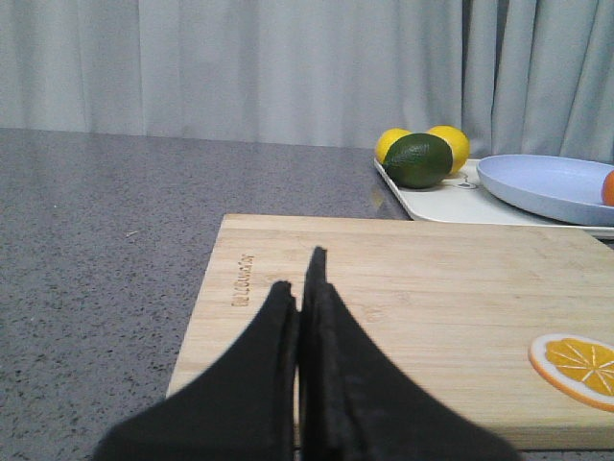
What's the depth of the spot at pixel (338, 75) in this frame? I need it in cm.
74.7 centimetres
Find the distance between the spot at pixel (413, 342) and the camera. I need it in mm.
253 millimetres
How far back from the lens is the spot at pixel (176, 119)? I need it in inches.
29.6 inches
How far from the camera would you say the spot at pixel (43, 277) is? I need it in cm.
32.5 centimetres
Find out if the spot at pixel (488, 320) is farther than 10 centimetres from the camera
yes
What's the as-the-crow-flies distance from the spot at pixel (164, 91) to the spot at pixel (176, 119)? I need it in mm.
45 millimetres
